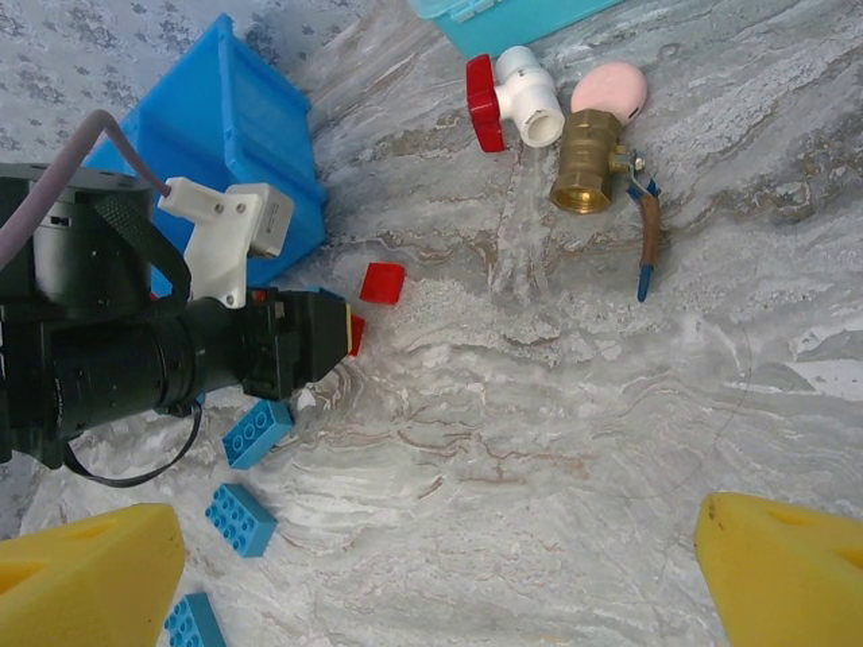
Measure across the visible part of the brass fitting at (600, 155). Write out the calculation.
Physical size: about 6.1 cm
Opposite edges: (590, 211), (609, 113)
Size in pixels = sqrt((609 - 590)^2 + (211 - 113)^2) = 100 px
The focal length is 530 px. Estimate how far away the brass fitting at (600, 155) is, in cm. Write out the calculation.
Depth = focal length * physical size / size in pixels = 530 * 6.1 / 100 = 32.3 cm
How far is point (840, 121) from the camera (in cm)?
27.9
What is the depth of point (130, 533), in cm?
7.9
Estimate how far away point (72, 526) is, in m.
0.081
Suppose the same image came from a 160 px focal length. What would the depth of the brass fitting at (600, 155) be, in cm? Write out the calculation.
Depth = focal length * physical size / size in pixels = 160 * 6.1 / 100 = 9.8 cm
